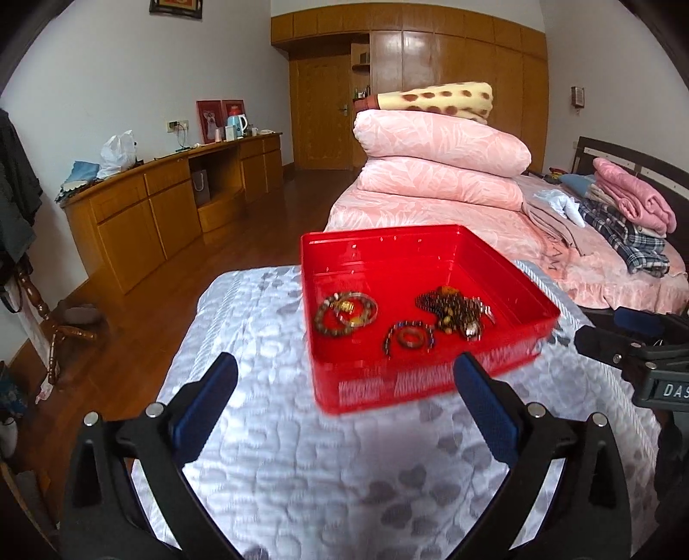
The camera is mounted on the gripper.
Operator: Along the viewing direction, how far away is point (x=517, y=290)? Measure in cm. Leave out the unit.
Robot: 27.4
Operator: Which is more close to camera, point (x=474, y=186) or the wooden sideboard @ (x=172, y=207)?
Robot: point (x=474, y=186)
Operator: Tell which is farther away: the silver quilted cloth @ (x=323, y=465) or the red plastic tray @ (x=388, y=254).
Robot: red plastic tray
Operator: Which sits further from the lens, the watch @ (x=471, y=329) or point (x=206, y=188)?
Robot: point (x=206, y=188)
Operator: which is nearer, point (x=220, y=198) or point (x=150, y=228)
Robot: point (x=150, y=228)
Operator: Estimate the distance from the camera to point (x=532, y=134). Measure in cm. Leave out the unit.
Robot: 235.7
